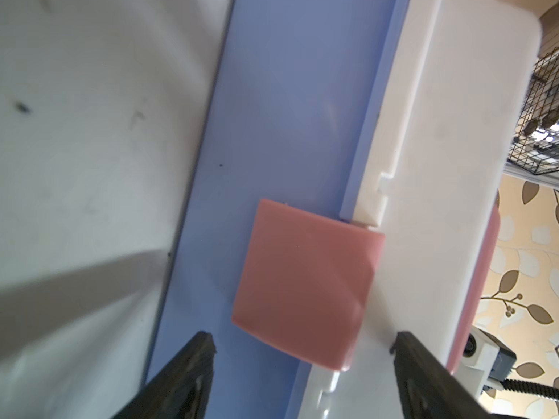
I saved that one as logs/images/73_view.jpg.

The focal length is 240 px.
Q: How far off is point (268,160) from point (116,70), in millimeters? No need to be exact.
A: 54mm
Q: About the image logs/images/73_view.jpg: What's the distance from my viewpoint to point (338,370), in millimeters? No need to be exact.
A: 84mm
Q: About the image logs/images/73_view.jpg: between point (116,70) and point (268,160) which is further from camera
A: point (268,160)
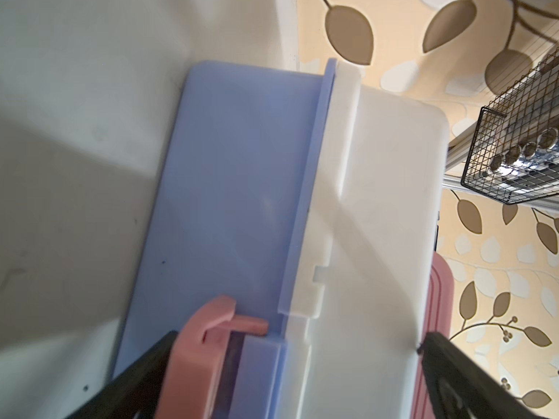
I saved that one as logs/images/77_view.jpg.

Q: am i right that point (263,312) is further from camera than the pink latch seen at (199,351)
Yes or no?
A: yes
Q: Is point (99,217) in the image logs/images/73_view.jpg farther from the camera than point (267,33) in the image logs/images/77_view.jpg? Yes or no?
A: no
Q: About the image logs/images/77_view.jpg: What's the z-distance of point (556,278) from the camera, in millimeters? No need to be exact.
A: 669mm
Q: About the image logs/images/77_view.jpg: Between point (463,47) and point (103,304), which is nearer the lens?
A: point (103,304)
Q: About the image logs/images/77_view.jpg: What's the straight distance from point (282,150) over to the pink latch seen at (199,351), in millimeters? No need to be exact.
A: 71mm
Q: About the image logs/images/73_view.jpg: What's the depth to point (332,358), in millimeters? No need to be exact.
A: 83mm
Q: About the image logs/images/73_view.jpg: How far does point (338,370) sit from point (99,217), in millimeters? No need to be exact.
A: 88mm
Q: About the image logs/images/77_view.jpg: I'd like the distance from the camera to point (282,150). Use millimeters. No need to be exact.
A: 100mm
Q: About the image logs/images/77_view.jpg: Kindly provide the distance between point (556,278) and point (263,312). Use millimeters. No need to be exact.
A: 1060mm
